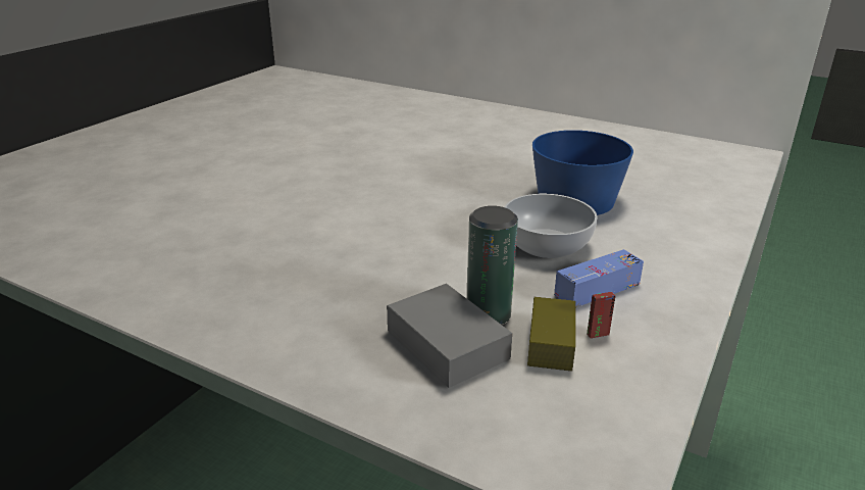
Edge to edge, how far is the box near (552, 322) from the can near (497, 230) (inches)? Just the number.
1.0
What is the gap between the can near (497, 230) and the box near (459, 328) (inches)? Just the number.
0.2
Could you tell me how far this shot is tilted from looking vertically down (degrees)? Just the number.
61
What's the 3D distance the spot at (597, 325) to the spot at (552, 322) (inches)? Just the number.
2.3
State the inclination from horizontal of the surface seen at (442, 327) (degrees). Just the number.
0
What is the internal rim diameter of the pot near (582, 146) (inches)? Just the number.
5.7
